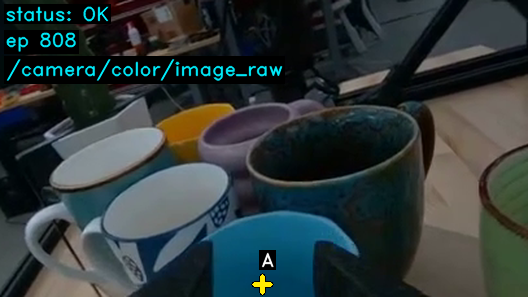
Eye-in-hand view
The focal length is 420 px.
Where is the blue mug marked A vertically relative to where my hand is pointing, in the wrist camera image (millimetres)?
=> 73 mm down relative to the gripper axis.
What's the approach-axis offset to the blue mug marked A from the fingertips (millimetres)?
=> About 104 mm, forward only.
